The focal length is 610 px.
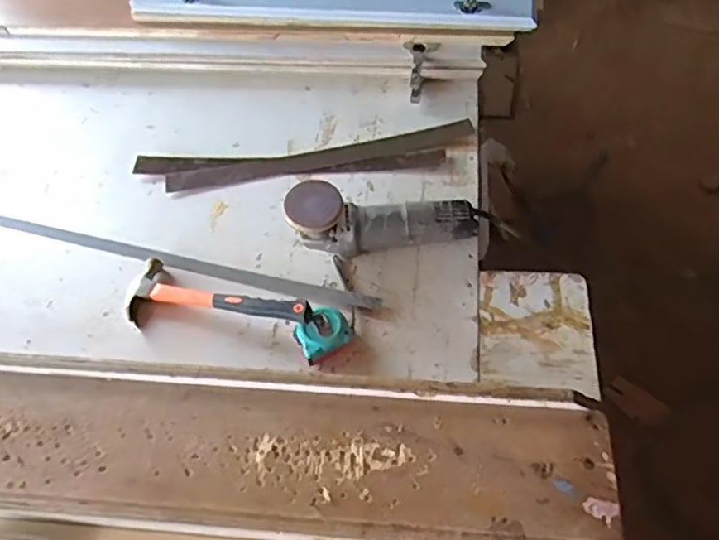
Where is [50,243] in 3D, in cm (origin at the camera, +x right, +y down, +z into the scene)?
(-48.5, -4.1, 98.3)

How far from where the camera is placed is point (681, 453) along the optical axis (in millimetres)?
1522

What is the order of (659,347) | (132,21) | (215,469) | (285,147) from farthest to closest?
1. (659,347)
2. (132,21)
3. (285,147)
4. (215,469)

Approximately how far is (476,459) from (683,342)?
1203mm

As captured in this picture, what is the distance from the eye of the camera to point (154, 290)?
86.5 centimetres

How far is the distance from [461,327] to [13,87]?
39.69 inches

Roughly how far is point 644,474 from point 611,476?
983 mm

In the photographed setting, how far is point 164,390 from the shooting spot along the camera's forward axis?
0.773 metres

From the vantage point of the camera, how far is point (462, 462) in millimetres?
689

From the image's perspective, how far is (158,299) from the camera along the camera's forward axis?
85.7 cm

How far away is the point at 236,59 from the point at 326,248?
1.711ft

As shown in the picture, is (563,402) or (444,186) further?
(444,186)

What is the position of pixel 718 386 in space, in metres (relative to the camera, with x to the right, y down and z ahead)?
(0.947, 0.307, 1.583)

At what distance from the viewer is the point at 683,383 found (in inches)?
62.96

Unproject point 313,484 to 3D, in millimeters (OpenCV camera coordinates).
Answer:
(-51, 240, 689)

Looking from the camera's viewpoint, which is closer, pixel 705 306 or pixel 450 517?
pixel 450 517

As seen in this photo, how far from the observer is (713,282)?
168.0 cm

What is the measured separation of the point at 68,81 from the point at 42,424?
73.8 centimetres

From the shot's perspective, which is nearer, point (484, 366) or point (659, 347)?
point (484, 366)

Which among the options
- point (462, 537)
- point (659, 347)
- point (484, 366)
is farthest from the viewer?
point (659, 347)

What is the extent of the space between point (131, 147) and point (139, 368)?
48.0 centimetres

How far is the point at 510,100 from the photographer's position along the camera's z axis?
1.548 metres

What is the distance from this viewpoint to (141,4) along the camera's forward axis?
3.972ft
